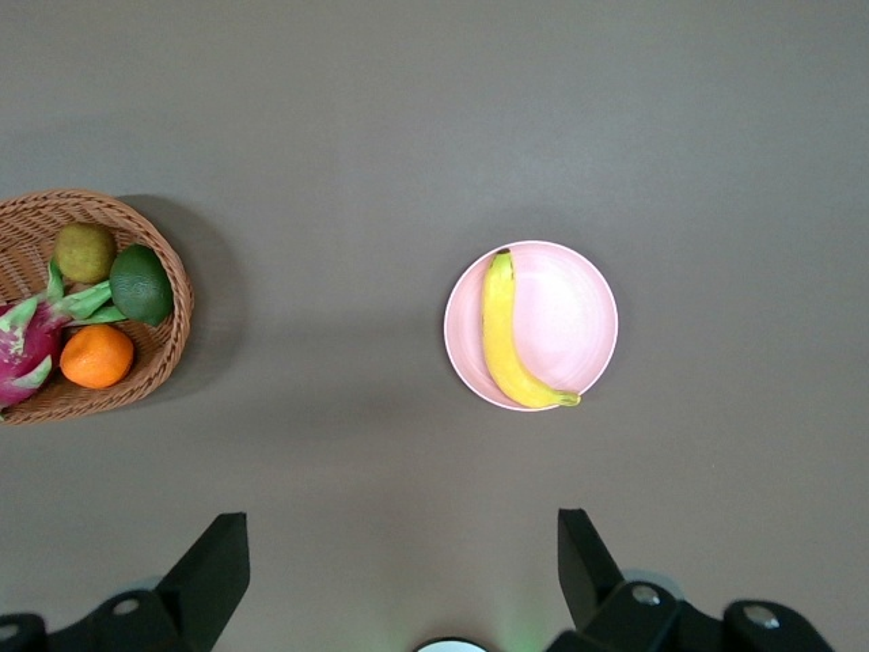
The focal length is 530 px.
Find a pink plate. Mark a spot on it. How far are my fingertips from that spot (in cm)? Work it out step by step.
Where the fingertips would meet: at (403, 519), depth ≈ 16.4 cm
Pink plate: at (565, 318), depth ≈ 61.8 cm
Forward = object depth - fingertip depth = 61.8 - 16.4 = 45.4 cm
Right of the fingertips ≈ 16.1 cm
Down from the fingertips ≈ -7.1 cm
Straight-line distance = √(forward² + right² + down²) = √(45.4² + 16.1² + (-7.1)²) = 48.7 cm
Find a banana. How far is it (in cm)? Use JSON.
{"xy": [511, 374], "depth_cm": 60.1}
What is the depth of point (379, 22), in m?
0.57
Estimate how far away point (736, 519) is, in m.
0.66
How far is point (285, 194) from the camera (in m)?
0.61
